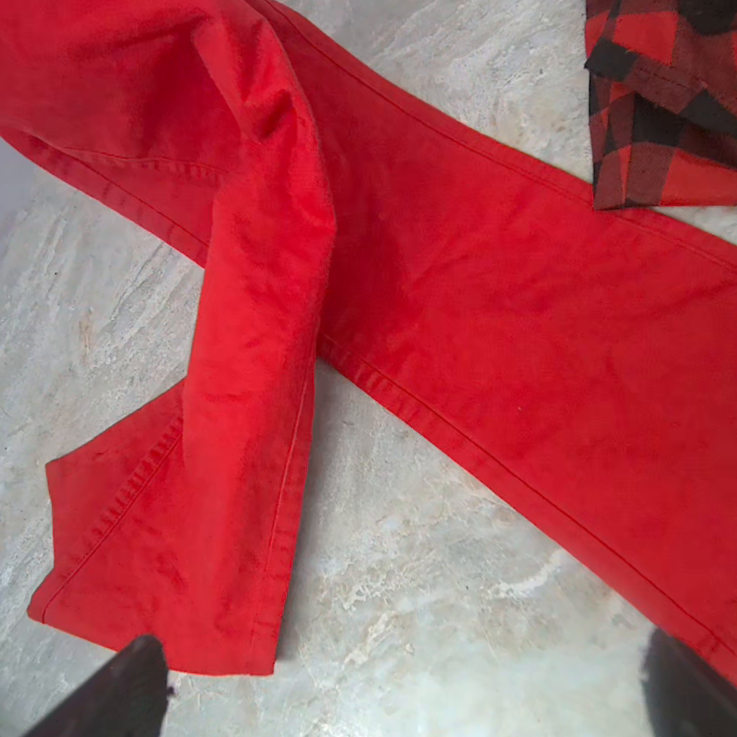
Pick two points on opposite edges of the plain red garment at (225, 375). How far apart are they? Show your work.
Actual size ≈ 45.8 cm
Endpoints: (86, 637), (384, 81)
Size in the image = √((384 − 86)² + (637 − 81)²) = 631 px
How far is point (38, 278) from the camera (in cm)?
53.9
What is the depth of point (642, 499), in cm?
26.2
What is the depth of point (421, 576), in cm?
29.6
